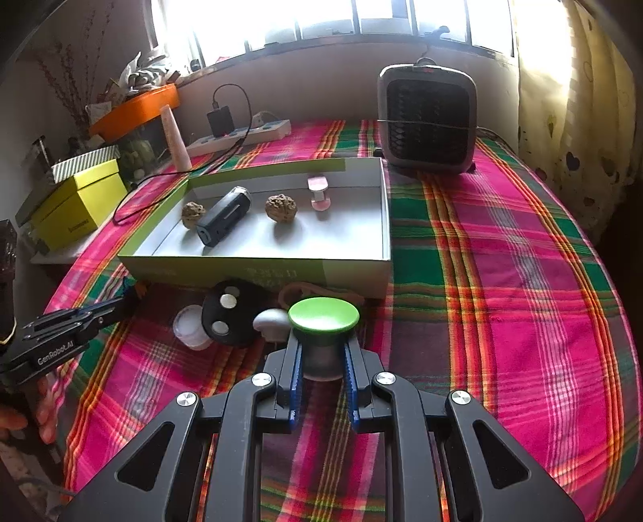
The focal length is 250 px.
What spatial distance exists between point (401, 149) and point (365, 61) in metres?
0.37

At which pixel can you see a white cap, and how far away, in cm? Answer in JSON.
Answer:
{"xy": [192, 327], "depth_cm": 14.1}

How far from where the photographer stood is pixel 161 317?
0.17 metres

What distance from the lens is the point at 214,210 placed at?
21.5 cm

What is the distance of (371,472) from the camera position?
0.289 feet

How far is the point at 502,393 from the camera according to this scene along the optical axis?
3.88 inches

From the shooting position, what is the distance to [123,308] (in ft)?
0.54

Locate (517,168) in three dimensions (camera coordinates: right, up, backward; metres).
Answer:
(0.313, 0.160, -0.275)

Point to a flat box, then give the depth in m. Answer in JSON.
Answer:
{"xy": [354, 277], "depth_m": 0.143}

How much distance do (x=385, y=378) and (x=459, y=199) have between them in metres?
0.22

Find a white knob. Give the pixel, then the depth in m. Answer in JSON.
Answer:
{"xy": [271, 319], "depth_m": 0.132}

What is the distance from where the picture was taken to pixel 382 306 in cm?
15.4

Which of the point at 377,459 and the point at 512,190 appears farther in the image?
the point at 512,190

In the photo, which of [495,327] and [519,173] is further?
[519,173]

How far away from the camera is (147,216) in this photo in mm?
312

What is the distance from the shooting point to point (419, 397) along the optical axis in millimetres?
68

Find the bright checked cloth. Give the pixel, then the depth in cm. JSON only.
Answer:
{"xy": [502, 249], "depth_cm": 16.9}

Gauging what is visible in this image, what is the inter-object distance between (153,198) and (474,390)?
1.626 feet

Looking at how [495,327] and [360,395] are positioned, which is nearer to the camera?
[360,395]

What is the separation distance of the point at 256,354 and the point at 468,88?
12.51 inches

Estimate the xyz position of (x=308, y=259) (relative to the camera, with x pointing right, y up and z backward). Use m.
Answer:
(-0.007, 0.005, -0.140)

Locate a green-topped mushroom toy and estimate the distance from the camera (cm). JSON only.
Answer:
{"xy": [324, 315], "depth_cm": 11.4}
